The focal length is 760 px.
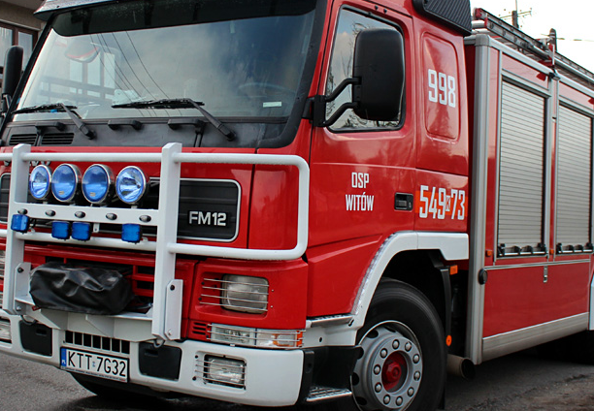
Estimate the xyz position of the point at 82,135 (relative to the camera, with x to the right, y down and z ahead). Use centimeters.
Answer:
(-127, -42, 448)

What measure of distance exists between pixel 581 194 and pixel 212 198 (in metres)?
4.88

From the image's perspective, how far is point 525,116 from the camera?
21.0 feet

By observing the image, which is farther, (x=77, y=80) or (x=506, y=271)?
(x=506, y=271)

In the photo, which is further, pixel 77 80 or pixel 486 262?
pixel 486 262

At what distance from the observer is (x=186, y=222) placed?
4078mm

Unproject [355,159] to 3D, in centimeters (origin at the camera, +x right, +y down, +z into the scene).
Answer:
(34, -27, 437)

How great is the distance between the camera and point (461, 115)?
17.8ft

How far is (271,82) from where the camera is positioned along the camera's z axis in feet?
13.6

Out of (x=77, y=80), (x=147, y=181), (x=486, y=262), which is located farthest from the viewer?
(x=486, y=262)

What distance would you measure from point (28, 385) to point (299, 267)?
10.8ft

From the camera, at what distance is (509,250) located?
6026 mm

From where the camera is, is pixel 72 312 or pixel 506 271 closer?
pixel 72 312

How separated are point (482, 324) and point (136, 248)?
275cm

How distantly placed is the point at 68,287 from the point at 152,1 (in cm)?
180

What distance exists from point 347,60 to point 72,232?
6.01 feet

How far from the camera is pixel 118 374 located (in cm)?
417

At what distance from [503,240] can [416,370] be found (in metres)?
1.61

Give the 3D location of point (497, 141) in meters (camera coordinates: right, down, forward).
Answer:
(1.54, -0.50, 5.85)

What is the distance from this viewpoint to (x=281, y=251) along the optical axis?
12.6ft

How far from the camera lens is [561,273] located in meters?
7.02

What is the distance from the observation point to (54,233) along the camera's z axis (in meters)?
4.28

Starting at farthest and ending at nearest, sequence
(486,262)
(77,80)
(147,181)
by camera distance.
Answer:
(486,262)
(77,80)
(147,181)
